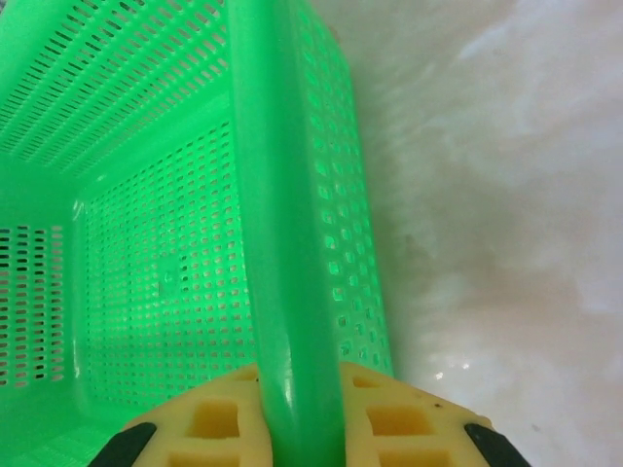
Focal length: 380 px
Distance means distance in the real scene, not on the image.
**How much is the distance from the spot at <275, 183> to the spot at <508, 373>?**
11.0 cm

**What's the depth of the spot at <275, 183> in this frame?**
6.9 cm

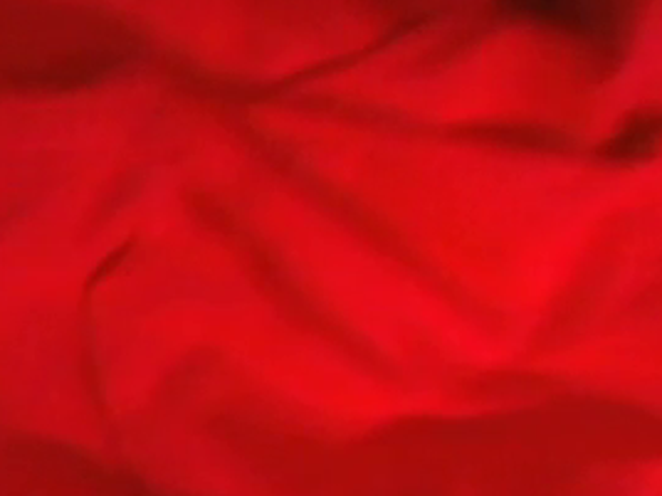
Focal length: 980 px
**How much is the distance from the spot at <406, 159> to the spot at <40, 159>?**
6.6 cm

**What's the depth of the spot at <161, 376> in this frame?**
16.9 cm

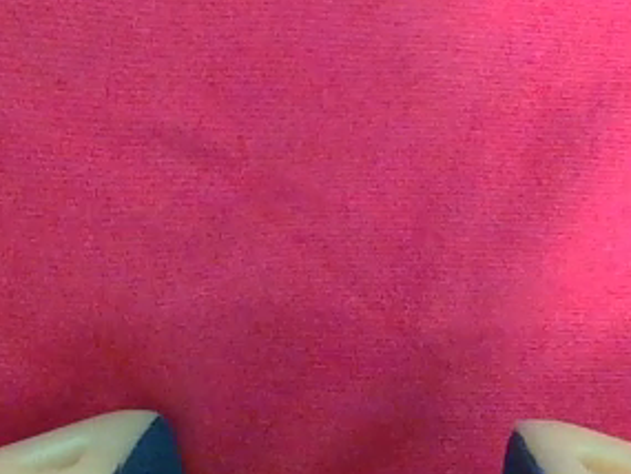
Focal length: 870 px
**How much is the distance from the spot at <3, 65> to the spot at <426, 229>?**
4.8 cm

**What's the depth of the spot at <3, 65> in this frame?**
8.8 cm

